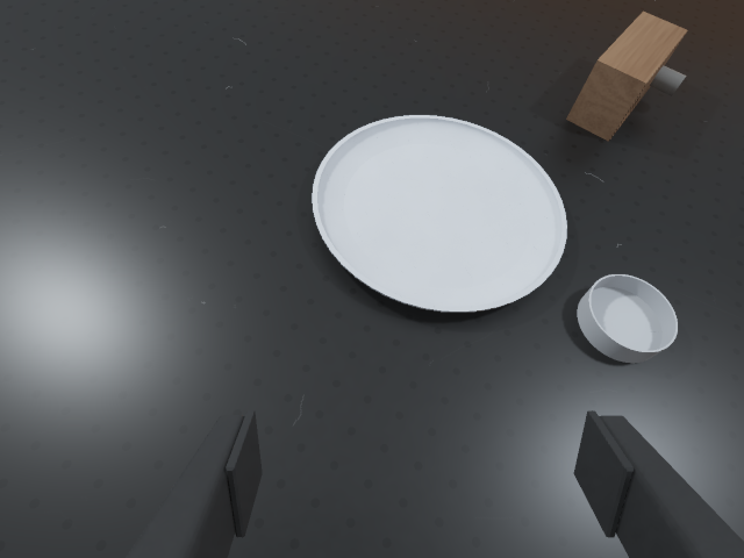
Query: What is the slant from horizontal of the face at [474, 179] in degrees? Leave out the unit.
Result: 0
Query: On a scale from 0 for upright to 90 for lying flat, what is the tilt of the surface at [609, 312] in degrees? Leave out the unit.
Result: 90
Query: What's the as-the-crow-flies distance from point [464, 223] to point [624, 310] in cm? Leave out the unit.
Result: 11.2
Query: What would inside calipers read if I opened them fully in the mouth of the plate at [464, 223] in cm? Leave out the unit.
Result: 16.2
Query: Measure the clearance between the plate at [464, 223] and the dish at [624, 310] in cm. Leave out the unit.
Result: 2.3
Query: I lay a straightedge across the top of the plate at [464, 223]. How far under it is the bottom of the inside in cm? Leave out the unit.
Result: 1.0
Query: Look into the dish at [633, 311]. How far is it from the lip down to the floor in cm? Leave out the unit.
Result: 1.3
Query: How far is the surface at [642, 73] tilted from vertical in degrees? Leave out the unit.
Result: 89
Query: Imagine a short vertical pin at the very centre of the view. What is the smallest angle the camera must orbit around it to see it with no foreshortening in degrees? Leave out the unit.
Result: 57
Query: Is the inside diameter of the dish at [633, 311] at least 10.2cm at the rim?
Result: No
